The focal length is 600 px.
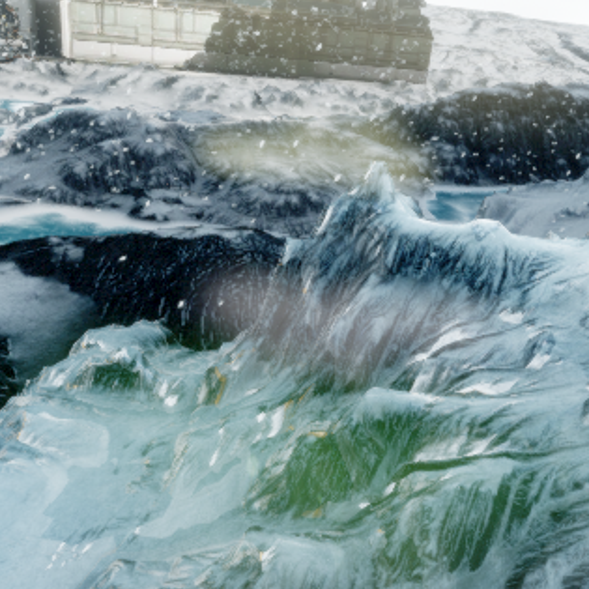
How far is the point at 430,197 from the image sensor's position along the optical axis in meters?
16.4

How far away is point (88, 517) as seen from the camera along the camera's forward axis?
4534mm

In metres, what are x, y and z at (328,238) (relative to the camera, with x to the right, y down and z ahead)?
(0.28, -0.47, 4.83)

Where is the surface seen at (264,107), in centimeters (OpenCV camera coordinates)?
(-127, -827, 2557)

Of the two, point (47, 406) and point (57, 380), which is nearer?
point (47, 406)

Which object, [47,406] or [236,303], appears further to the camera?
[236,303]

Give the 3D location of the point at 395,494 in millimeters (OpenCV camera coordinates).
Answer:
(492, 938, 2965)

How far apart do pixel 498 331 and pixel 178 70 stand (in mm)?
28731

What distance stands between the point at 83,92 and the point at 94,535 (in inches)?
950

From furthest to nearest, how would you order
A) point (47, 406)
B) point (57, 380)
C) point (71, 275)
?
point (71, 275) → point (57, 380) → point (47, 406)

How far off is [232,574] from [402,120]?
62.8 feet

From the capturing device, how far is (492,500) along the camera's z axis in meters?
2.60

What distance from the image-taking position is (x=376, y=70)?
30503mm

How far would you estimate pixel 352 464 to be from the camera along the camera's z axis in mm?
3222

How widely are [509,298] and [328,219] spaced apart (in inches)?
66.8

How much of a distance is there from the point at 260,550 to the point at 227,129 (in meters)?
14.1

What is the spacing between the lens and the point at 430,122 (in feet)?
64.5

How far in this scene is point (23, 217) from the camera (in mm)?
12796

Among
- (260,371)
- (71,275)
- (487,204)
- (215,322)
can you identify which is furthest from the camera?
(487,204)

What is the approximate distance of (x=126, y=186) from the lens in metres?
13.8

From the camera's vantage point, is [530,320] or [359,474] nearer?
[359,474]

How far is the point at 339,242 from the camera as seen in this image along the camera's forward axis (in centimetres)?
478

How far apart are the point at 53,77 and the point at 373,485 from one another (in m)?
26.6
